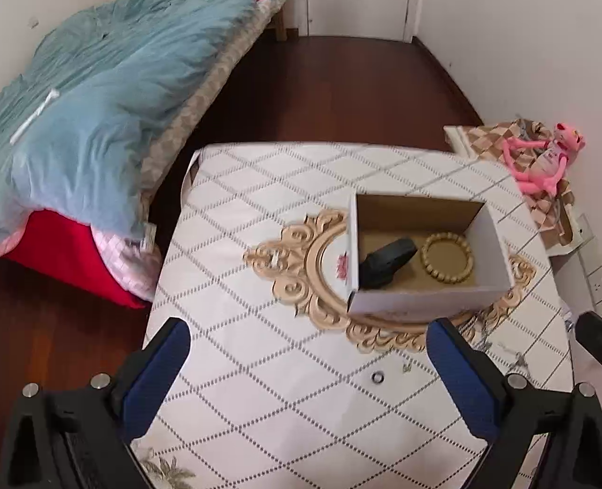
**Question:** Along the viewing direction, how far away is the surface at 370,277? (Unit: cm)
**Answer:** 31.2 centimeters

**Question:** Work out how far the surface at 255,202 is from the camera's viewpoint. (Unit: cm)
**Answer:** 41.0 centimeters

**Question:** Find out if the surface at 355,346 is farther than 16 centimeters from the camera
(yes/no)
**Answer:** Yes

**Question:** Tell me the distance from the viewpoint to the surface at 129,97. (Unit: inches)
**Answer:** 15.4 inches

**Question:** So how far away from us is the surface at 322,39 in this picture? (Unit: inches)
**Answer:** 73.8 inches

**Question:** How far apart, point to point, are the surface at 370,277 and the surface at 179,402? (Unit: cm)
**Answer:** 25.7 centimeters

